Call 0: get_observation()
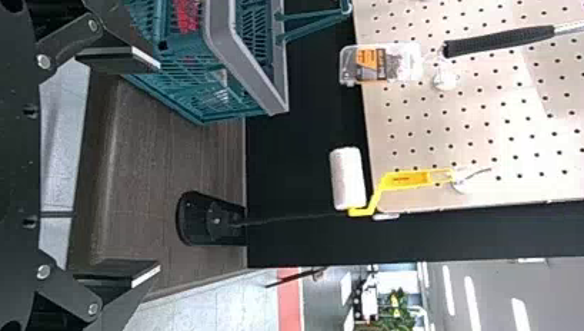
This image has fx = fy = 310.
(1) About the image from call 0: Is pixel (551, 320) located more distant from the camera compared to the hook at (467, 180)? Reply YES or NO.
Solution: YES
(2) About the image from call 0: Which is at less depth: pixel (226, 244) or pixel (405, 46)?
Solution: It's pixel (405, 46).
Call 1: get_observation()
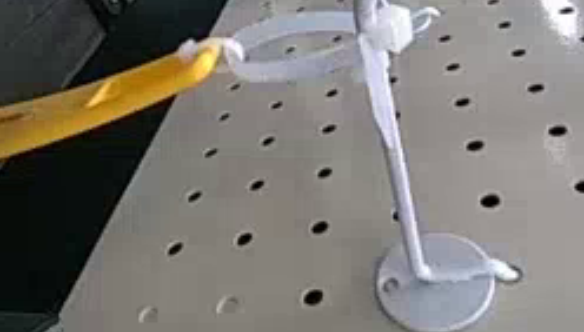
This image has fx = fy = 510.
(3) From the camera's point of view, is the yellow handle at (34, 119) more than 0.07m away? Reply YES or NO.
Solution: YES
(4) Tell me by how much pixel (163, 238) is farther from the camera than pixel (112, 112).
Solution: Pixel (163, 238) sits 0.091m further back.
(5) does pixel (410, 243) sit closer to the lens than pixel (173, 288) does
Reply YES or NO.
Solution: YES
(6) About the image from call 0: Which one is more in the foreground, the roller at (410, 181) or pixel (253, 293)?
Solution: The roller at (410, 181), I think.
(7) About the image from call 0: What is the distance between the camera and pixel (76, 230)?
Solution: Approximately 0.330m.
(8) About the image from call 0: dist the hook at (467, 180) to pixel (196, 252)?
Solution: 0.428m or so.
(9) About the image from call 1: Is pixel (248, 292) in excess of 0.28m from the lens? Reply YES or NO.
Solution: NO
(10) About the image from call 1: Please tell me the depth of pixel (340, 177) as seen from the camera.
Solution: 0.200m.
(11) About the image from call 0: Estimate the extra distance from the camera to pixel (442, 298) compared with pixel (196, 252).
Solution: Around 3.483m, I think.
